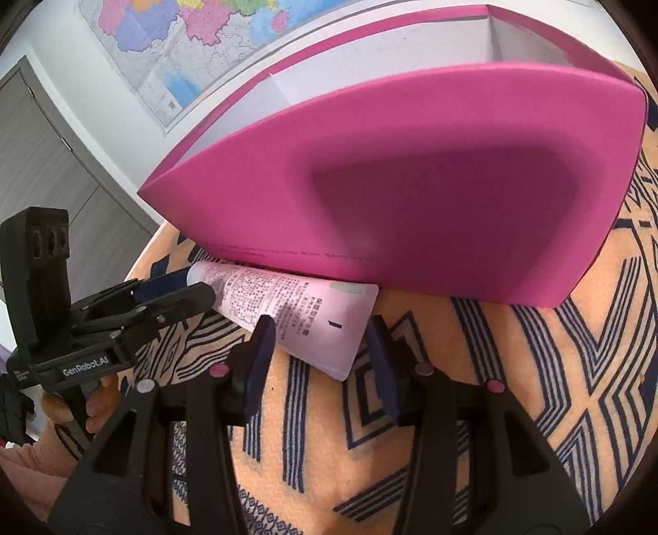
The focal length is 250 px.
1. distance from camera to point <521, 253>?
A. 0.066 metres B. 0.031 metres
A.
2. distance from camera to point <480, 378>?
A. 0.037 metres B. 0.056 metres C. 0.083 metres
C.
3. distance from camera to point <499, 350>?
A. 0.009 metres B. 0.085 metres C. 0.020 metres D. 0.041 metres
B.
4. distance from camera to point <351, 48>?
A. 0.819 metres B. 1.632 metres C. 0.206 metres D. 0.411 metres
C.
5. distance from camera to point <306, 372>?
A. 0.210 metres B. 0.076 metres C. 0.046 metres D. 0.127 metres
D.
